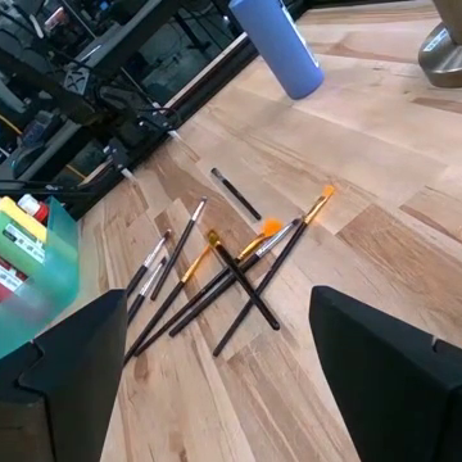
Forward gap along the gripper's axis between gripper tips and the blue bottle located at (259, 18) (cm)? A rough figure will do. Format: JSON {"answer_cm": 40}
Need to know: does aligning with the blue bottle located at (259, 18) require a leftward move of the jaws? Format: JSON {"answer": false}
